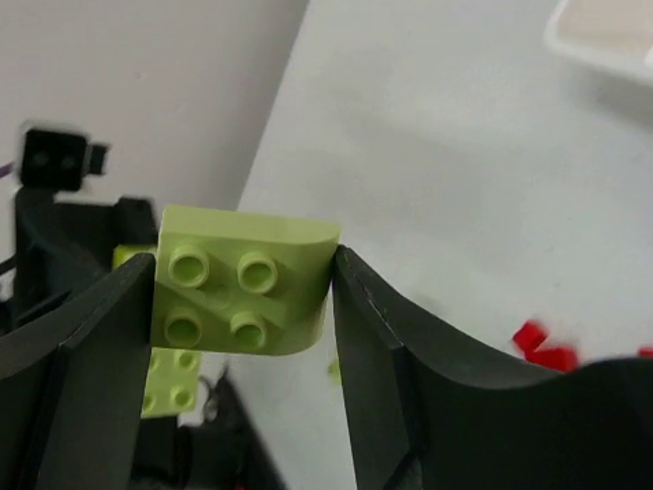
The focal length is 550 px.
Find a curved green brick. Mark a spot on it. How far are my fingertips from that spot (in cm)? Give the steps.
Where the fingertips would meet: at (245, 261), depth ≈ 14.9 cm
Curved green brick: at (241, 277), depth ≈ 12.6 cm
Ahead = object depth − fingertip depth = 12.6 − 14.9 = -2.3 cm
Right of the fingertips ≈ 0.0 cm
Down from the fingertips ≈ 0.1 cm
Total distance = √(ahead² + right² + down²) = √((-2.3)² + 0.0² + 0.1²) = 2.3 cm
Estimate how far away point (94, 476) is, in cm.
9.5
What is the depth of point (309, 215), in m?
0.55
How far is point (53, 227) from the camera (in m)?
0.29
